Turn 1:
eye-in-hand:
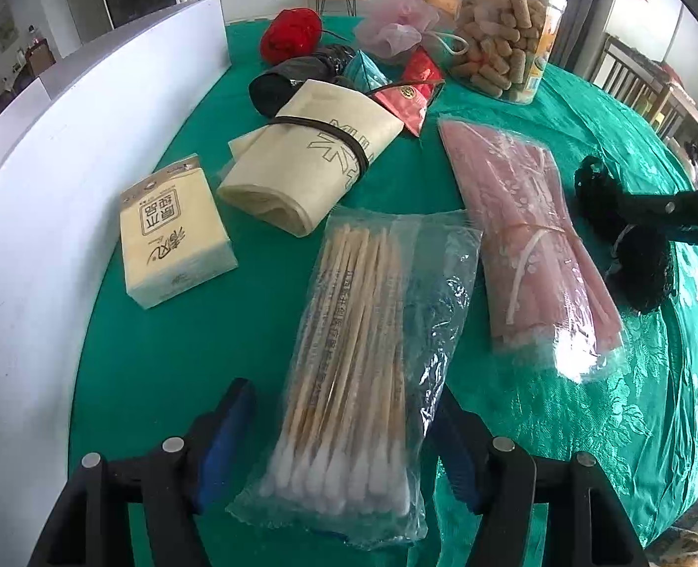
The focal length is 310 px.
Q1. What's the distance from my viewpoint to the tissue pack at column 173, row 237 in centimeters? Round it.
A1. Its depth is about 12 centimetres.

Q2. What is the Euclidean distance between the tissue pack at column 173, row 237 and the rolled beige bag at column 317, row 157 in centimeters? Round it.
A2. Approximately 8 centimetres.

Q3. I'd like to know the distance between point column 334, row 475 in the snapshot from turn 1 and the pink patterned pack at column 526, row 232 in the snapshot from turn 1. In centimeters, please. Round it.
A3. My estimate is 13 centimetres.

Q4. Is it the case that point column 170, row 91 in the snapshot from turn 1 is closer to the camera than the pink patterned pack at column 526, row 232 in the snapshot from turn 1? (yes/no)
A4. no

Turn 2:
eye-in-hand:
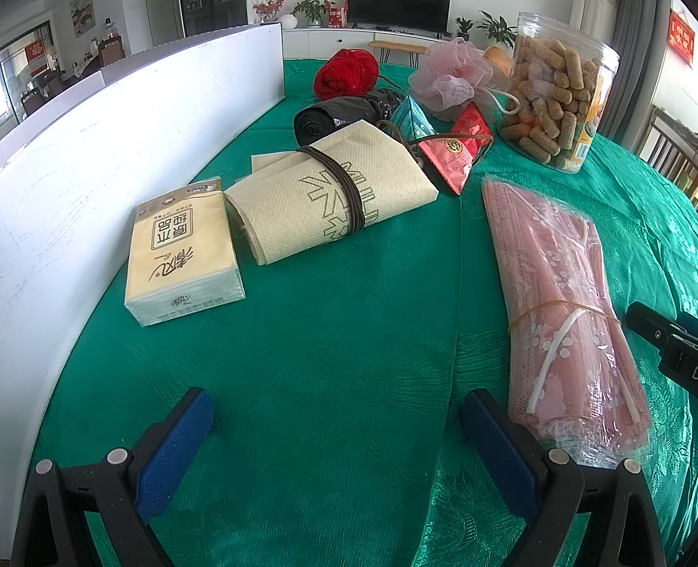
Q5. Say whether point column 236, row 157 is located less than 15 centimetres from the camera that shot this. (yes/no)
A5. no

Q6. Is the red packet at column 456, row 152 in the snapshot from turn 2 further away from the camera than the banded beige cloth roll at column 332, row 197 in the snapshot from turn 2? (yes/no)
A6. yes

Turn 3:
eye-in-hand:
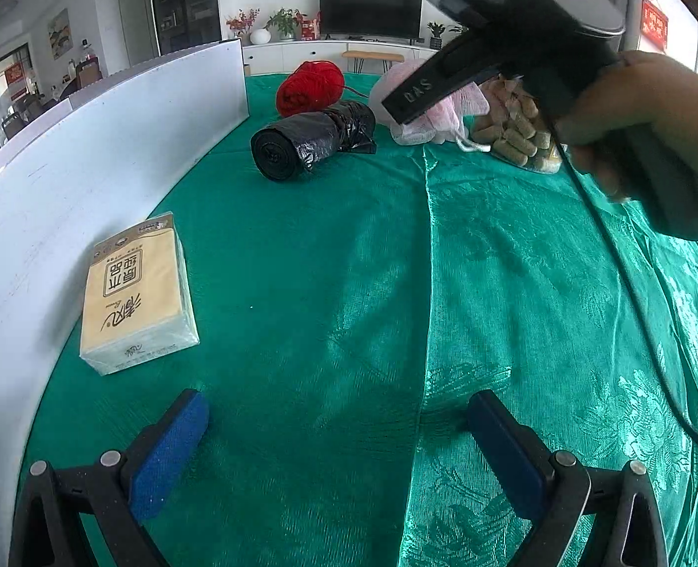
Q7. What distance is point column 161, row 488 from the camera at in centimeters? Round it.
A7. 6 centimetres.

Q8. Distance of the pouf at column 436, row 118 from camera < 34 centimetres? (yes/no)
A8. yes

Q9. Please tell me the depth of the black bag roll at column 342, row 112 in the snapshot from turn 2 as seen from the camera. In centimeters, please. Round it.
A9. Close to 19 centimetres.

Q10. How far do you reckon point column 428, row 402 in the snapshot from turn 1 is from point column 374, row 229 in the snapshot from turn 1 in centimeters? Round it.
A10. That's roughly 7 centimetres.

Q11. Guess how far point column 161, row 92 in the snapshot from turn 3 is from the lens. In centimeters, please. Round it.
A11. Depth: 16 centimetres.

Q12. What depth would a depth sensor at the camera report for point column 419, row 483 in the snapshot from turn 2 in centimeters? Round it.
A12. The camera is 9 centimetres from point column 419, row 483 in the snapshot from turn 2.

